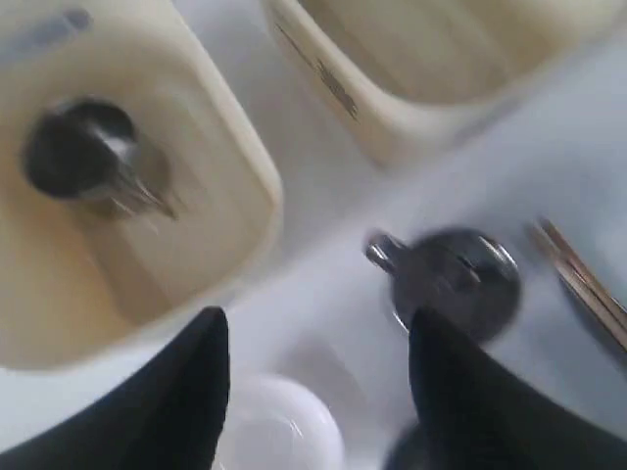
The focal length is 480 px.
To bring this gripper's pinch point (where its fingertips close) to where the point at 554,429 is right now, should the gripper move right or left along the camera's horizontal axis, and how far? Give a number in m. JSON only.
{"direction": "right", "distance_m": 0.032}

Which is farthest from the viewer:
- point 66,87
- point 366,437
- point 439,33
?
point 439,33

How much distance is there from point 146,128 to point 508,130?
0.319 metres

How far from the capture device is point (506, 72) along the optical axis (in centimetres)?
42.4

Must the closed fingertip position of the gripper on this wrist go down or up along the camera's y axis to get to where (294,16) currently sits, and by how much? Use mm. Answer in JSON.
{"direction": "up", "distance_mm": 162}

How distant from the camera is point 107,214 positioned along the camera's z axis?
41.5cm

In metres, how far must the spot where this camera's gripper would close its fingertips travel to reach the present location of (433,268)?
0.235

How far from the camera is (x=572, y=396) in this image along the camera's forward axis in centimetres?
36.2

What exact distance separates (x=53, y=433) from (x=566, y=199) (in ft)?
1.365

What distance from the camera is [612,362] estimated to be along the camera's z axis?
14.41 inches

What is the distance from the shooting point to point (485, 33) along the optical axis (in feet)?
1.400

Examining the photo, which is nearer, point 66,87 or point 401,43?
point 66,87

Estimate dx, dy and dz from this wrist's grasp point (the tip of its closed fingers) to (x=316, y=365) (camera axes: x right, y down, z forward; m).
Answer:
(0.002, 0.087, 0.258)

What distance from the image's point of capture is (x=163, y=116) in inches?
17.08

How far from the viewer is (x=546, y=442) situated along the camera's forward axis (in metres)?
0.065

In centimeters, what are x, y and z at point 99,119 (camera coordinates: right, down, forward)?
(-16.6, -7.3, 38.0)

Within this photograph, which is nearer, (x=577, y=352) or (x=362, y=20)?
(x=577, y=352)

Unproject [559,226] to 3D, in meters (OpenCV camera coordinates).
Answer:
(0.201, 0.011, 0.395)

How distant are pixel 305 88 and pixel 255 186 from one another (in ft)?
0.348

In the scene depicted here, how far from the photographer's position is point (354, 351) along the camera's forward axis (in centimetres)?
37.9

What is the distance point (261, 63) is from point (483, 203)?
9.38 inches

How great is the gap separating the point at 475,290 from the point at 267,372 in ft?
0.556

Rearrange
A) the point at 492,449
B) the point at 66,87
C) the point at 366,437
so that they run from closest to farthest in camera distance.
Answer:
the point at 492,449
the point at 366,437
the point at 66,87

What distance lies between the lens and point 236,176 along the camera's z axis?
41.7 cm

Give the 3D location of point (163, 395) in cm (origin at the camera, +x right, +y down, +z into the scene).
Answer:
(-2.4, 2.9, 7.8)

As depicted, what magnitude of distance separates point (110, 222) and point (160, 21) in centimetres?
17.2

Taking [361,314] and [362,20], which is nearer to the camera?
[361,314]
